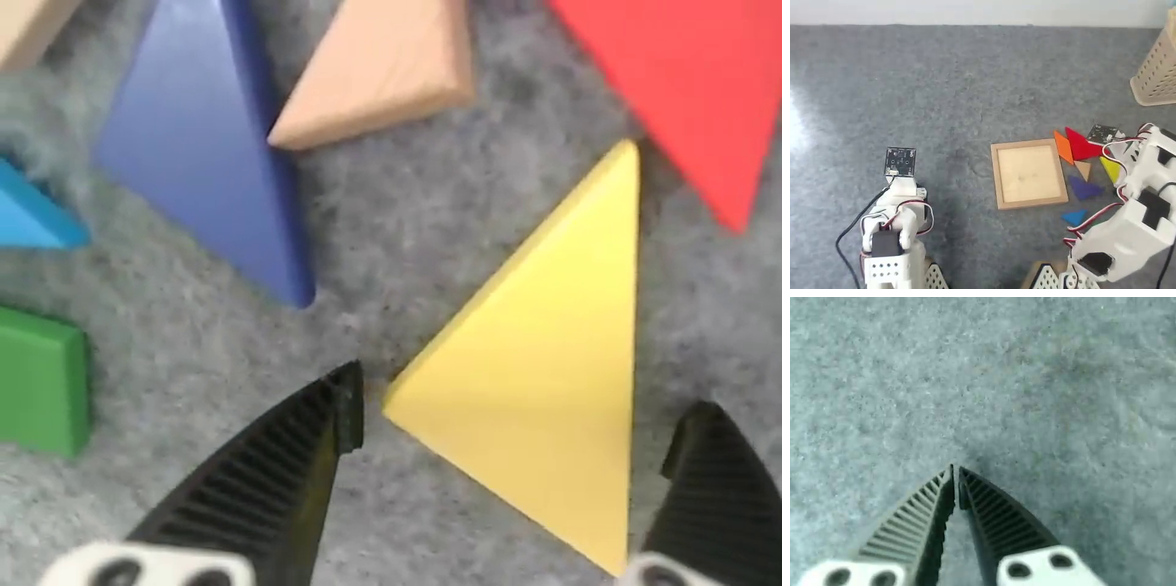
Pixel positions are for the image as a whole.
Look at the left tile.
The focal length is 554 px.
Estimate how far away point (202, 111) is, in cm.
9.5
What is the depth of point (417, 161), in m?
0.102
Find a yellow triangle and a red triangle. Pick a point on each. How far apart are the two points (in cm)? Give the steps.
Yellow triangle: at (549, 355), depth ≈ 10.7 cm
Red triangle: at (685, 87), depth ≈ 8.6 cm
Gap in the image plane ≈ 4.6 cm
Depth gap = 10.7 − 8.6 = 2.1 cm
Total distance = √(gap in the image plane² + depth gap²) = √(4.6² + 2.1²) = 5.1 cm
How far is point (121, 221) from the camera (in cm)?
11.4
